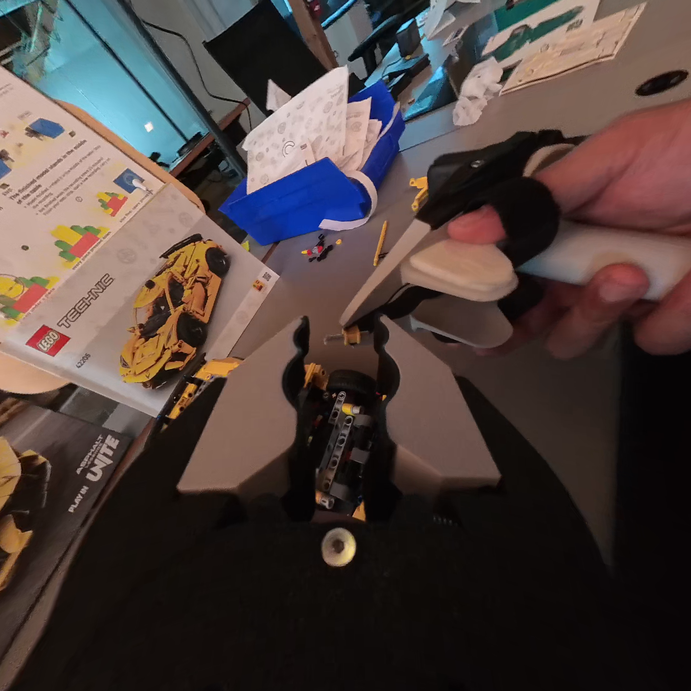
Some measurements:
Q: what is the distance from camera to the spot at pixel [27, 13] minus the distance to the spot at pixel [7, 537]
Answer in a sentence.
A: Measured from the camera, the spot at pixel [27, 13] sits behind the spot at pixel [7, 537] by 108.1 inches.
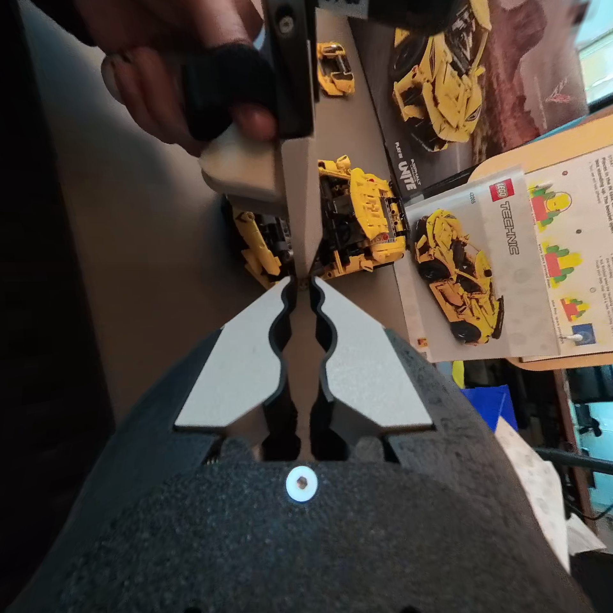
Q: what is the distance from camera to the spot at pixel [386, 256] minus the distance to the spot at pixel [300, 324]
Answer in a sentence.
A: Measured from the camera, the spot at pixel [386, 256] sits behind the spot at pixel [300, 324] by 2.3 inches.
